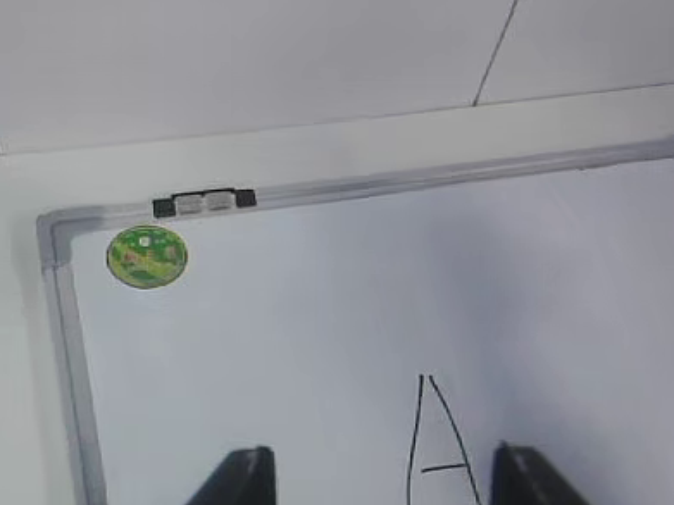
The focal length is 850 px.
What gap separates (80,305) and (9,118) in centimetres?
14.8

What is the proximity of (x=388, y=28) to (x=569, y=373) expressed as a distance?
0.957 ft

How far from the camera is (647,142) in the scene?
0.770m

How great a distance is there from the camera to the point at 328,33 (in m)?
0.638

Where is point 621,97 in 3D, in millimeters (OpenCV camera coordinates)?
(269, -147, 802)

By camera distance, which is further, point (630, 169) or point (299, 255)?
point (630, 169)

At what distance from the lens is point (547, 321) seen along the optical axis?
24.83 inches

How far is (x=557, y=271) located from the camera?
66.1cm

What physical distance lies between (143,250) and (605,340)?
1.136 feet

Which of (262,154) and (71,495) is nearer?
(71,495)

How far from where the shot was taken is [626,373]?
61.5cm

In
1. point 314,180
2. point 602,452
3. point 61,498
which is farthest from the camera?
point 314,180

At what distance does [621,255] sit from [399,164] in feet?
0.642

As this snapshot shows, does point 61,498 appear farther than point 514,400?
No

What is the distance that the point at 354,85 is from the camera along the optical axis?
691 millimetres

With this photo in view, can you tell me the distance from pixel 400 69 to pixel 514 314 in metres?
0.220

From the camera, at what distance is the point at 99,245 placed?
23.84 inches

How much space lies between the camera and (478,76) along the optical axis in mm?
730

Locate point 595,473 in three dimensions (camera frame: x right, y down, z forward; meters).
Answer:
(0.174, 0.149, 0.562)

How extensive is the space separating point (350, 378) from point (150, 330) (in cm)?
13.8

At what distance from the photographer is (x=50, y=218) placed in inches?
24.03

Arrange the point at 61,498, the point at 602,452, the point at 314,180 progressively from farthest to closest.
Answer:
the point at 314,180
the point at 602,452
the point at 61,498

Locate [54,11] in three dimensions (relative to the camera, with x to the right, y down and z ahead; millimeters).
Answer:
(-178, -152, 554)
